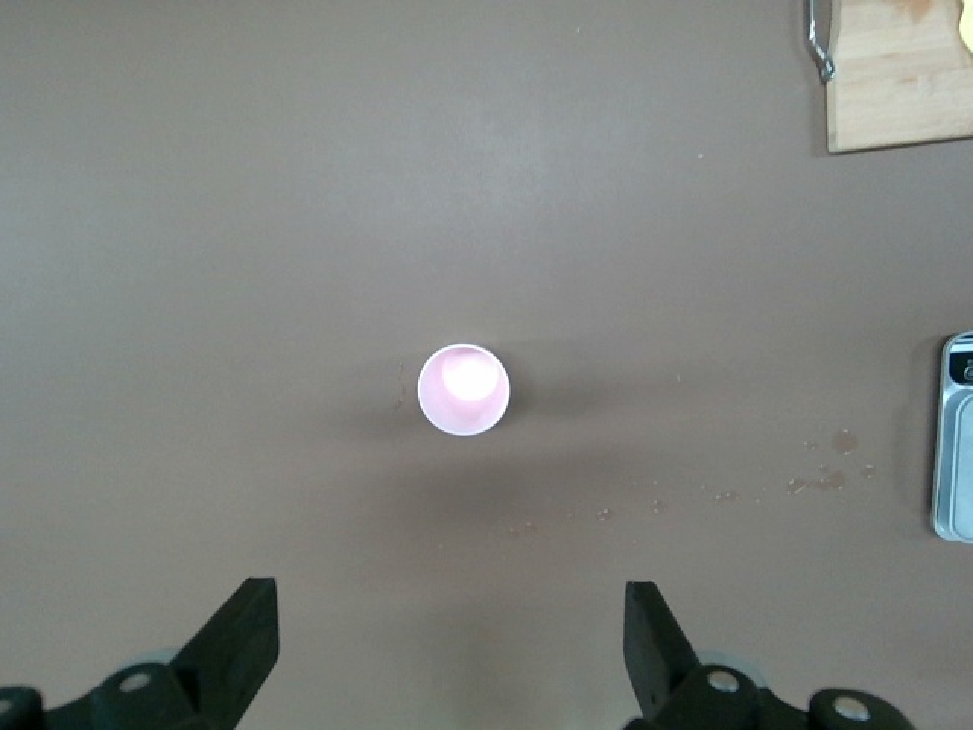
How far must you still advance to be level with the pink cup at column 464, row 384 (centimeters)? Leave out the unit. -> 39.5
